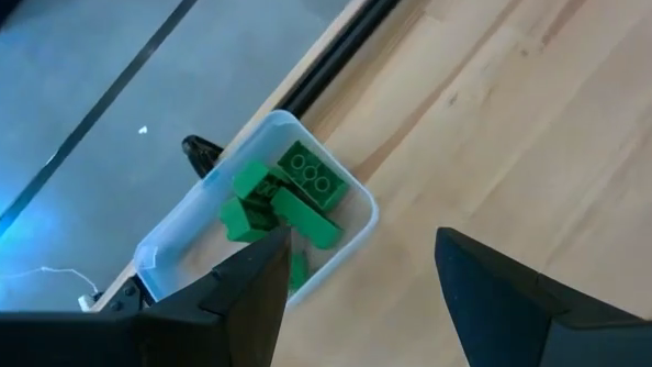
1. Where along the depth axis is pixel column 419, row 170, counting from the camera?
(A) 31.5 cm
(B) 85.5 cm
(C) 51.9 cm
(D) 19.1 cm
A
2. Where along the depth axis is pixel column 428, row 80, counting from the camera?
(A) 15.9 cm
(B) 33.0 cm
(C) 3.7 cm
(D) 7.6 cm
B
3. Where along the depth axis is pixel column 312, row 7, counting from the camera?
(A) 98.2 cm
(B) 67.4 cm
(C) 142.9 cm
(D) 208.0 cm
C
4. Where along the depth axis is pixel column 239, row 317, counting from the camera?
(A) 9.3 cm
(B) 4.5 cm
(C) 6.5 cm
C
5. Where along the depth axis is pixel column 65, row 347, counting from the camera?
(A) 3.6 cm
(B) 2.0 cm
A
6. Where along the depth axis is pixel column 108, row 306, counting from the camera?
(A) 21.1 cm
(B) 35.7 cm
B
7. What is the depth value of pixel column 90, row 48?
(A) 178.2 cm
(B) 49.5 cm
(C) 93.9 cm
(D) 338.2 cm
A
